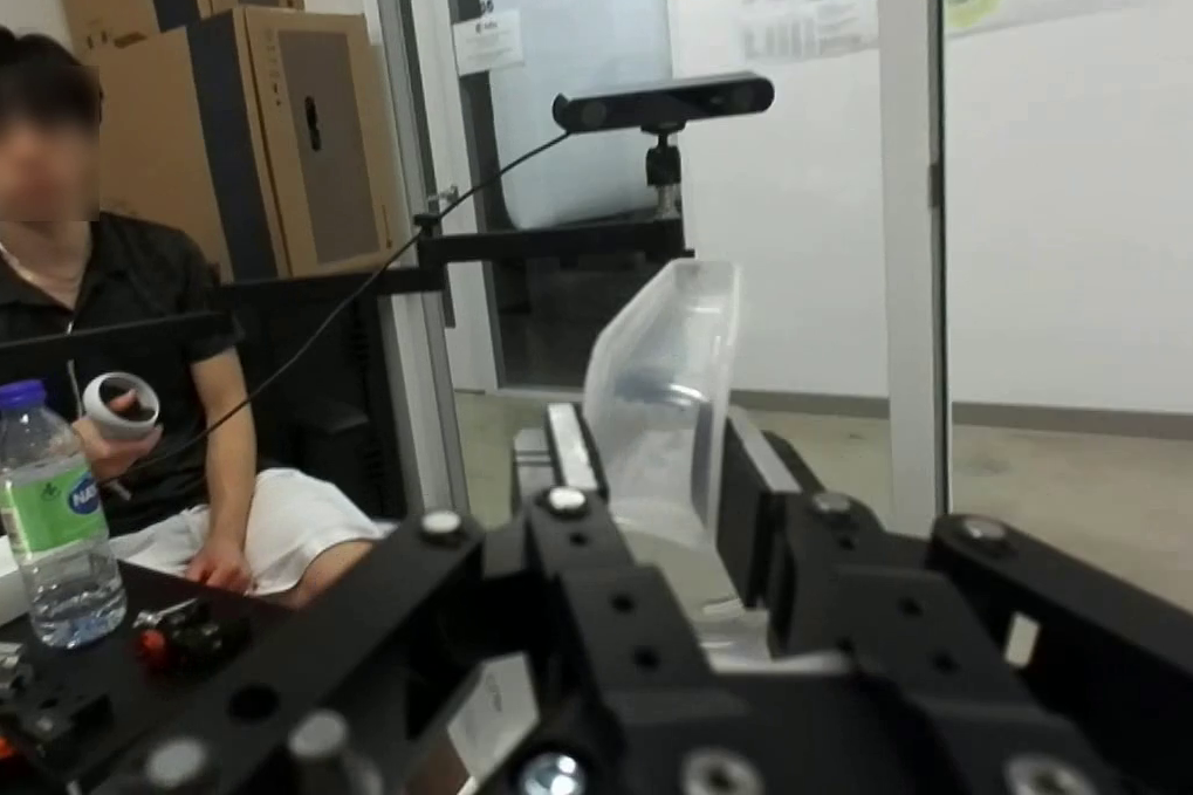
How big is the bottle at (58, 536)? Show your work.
Real size ≈ 20.9 cm
Edges: (11, 384), (91, 641)
Size in the image = sqrt((91 - 11)^2 + (641 - 384)^2) = 269 px
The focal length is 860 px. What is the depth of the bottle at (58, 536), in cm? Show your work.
Distance from the camera = focal length * real size / size in the image = 860 * 20.9 / 269 = 66.8 cm
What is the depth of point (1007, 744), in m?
0.075
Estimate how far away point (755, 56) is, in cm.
305.0
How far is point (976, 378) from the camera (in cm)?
293.7
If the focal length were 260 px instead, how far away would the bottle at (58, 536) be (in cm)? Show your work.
Distance from the camera = focal length * real size / size in the image = 260 * 20.9 / 269 = 20.2 cm
